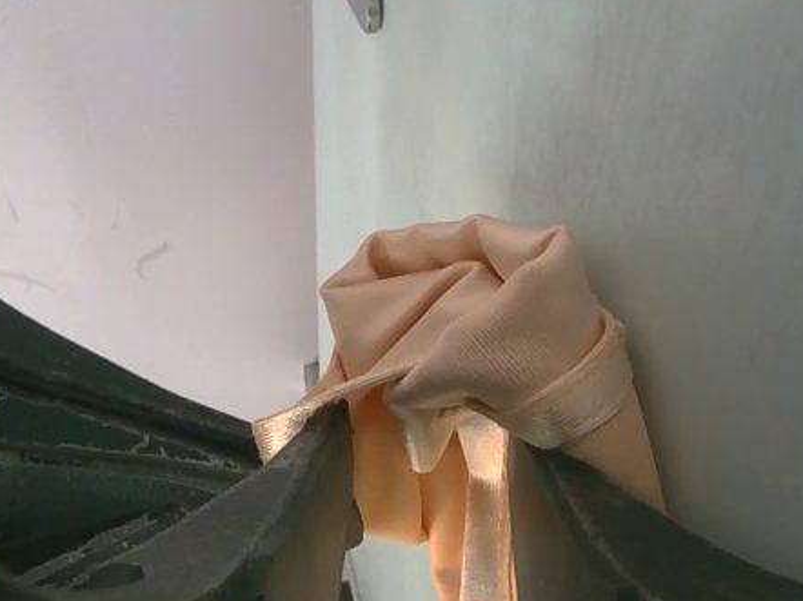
[request] Straight-line distance, gripper fingertips to the cloth at (480, 356)? Roughly is fine. Reply in plain English.
[reply] I estimate 4 centimeters.
